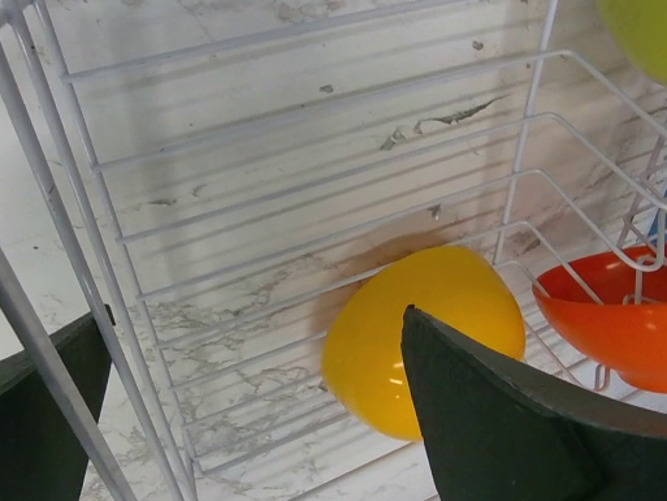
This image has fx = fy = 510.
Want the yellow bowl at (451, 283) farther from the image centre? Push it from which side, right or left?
left
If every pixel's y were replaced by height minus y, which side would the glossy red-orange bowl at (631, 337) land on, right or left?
right
